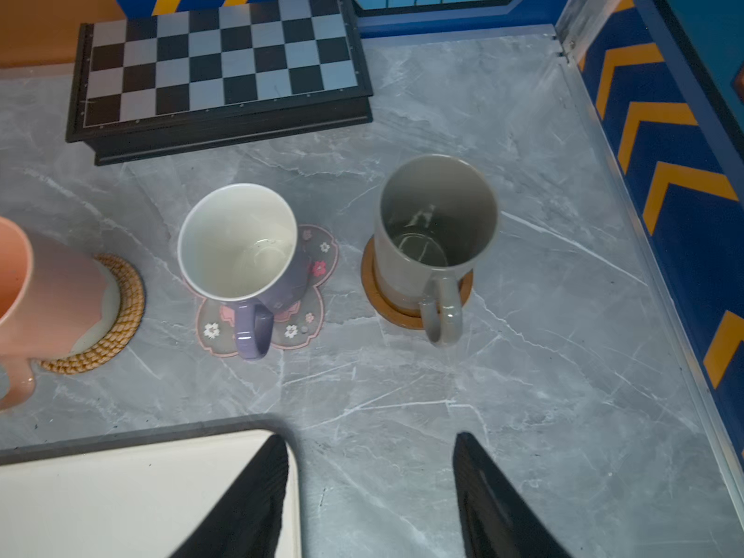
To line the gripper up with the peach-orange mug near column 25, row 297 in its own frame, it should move 22.6 cm left and 2.1 cm down.
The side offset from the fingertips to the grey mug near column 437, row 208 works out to 6.0 cm right.
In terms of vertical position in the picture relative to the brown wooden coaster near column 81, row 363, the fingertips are further down.
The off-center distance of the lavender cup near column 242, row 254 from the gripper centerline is 12.2 cm left.
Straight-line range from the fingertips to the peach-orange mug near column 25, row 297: 25.6 cm.
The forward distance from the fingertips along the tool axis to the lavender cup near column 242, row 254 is 22.2 cm.
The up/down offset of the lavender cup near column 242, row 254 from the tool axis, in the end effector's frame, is 3.9 cm down.
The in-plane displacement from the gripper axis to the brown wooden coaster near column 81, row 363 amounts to 25.8 cm left and 11.1 cm down.
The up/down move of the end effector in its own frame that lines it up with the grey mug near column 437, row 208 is 1.3 cm up.
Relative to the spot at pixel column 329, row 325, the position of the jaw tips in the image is lower.
